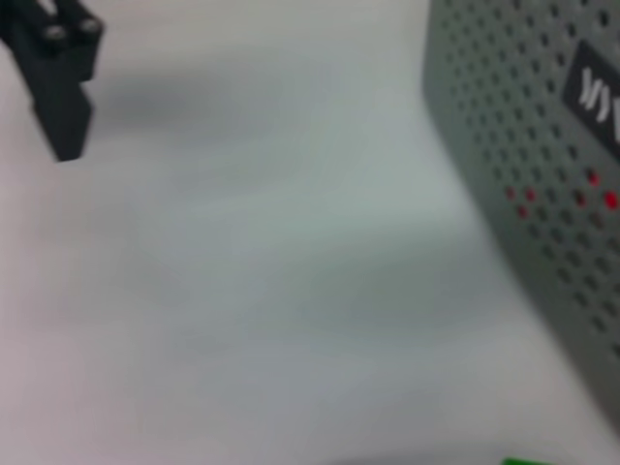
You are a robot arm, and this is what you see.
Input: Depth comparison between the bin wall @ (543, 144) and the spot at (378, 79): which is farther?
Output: The farther one is the spot at (378, 79).
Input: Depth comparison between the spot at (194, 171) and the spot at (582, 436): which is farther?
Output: The farther one is the spot at (194, 171).
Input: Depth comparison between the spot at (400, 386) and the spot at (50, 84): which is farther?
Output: The farther one is the spot at (400, 386).
